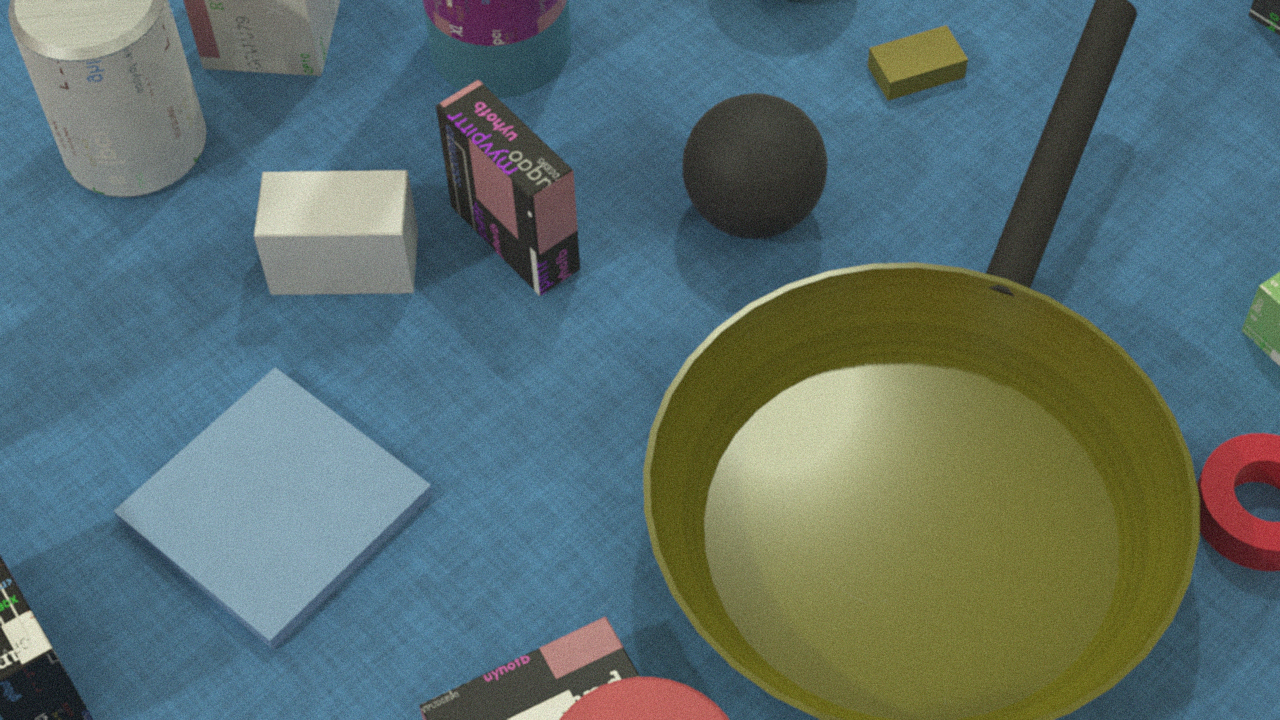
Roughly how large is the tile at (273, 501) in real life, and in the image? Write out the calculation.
Actual size ≈ 10.3 cm
Opposite edges: (192, 581), (352, 426)
Size in the image = √((352 − 192)² + (581 − 426)²) = 223 px
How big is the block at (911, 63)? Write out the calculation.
Actual size ≈ 4.9 cm
Opposite edges: (873, 75), (961, 49)
Size in the image = √((961 − 873)² + (75 − 49)²) = 92 px
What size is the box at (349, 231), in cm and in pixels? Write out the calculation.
Actual size ≈ 7.9 cm
Opposite edges: (254, 233), (417, 231)
Size in the image = √((417 − 254)² + (233 − 231)²) = 163 px
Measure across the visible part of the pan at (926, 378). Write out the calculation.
Actual size ≈ 21.5 cm
Opposite edges: (657, 413), (1127, 353)
Size in the image = √((1127 − 657)² + (413 − 353)²) = 474 px
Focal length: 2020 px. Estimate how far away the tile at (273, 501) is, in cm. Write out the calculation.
Distance from the camera = focal length × actual size / size in the image = 2020 × 10.3 / 223 = 93.3 cm
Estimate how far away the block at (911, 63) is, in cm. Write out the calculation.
Distance from the camera = focal length × actual size / size in the image = 2020 × 4.9 / 92 = 107.6 cm
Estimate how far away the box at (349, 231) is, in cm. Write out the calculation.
Distance from the camera = focal length × actual size / size in the image = 2020 × 7.9 / 163 = 97.9 cm
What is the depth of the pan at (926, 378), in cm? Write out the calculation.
Distance from the camera = focal length × actual size / size in the image = 2020 × 21.5 / 474 = 91.6 cm
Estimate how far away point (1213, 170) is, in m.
1.030
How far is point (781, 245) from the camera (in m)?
1.008
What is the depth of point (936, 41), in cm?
106.4
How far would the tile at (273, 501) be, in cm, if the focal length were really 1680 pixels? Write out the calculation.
Distance from the camera = focal length × actual size / size in the image = 1680 × 10.3 / 223 = 77.6 cm
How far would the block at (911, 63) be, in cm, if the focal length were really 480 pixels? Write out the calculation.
Distance from the camera = focal length × actual size / size in the image = 480 × 4.9 / 92 = 25.6 cm
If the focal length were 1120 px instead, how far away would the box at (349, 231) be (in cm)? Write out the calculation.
Distance from the camera = focal length × actual size / size in the image = 1120 × 7.9 / 163 = 54.3 cm
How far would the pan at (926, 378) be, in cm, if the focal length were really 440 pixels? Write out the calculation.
Distance from the camera = focal length × actual size / size in the image = 440 × 21.5 / 474 = 20.0 cm
